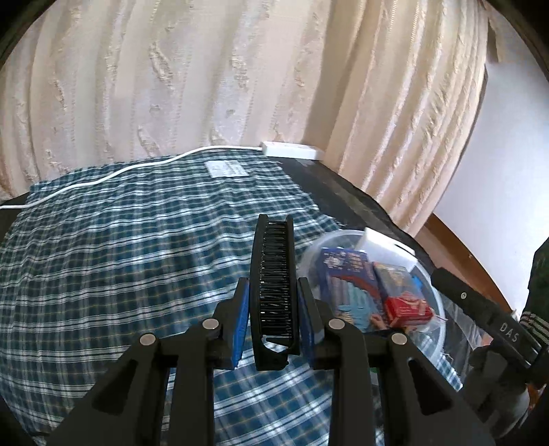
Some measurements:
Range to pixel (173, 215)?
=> Approximately 29.6 cm
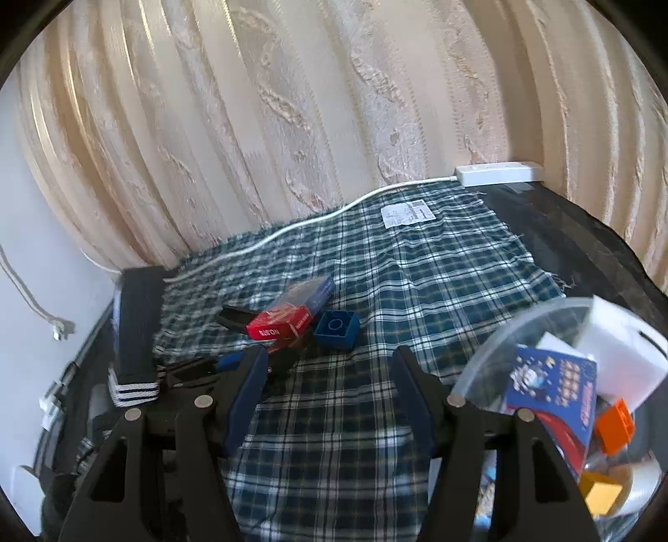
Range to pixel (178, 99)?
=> Approximately 30.6 cm
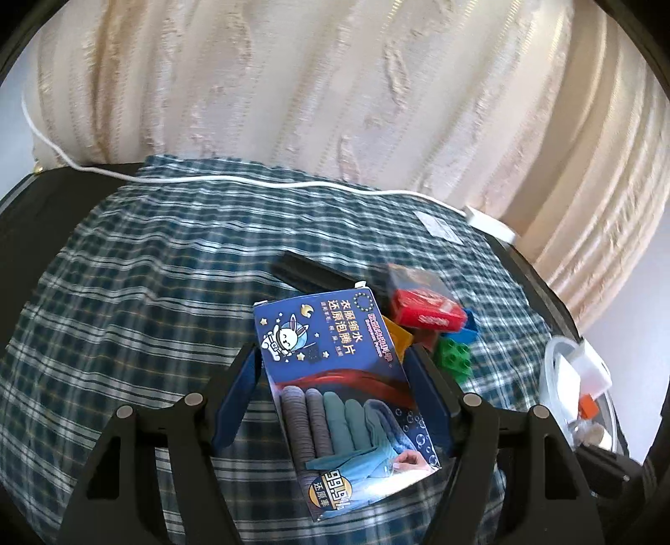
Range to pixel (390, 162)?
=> Approximately 41.7 cm
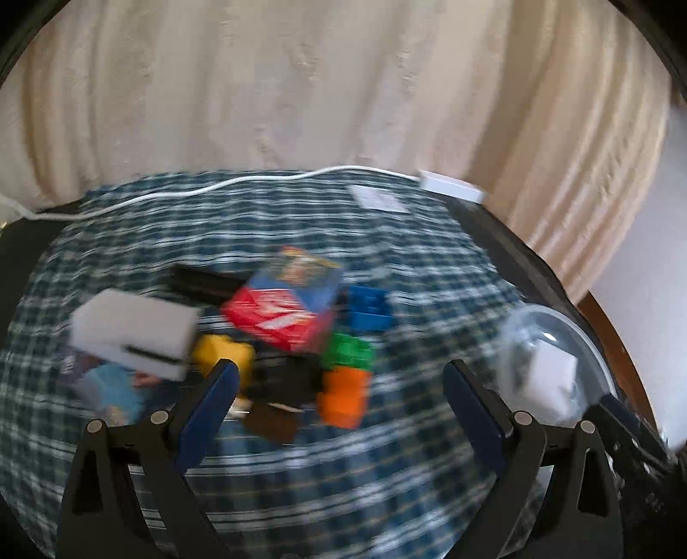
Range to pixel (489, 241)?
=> Approximately 39.2 cm
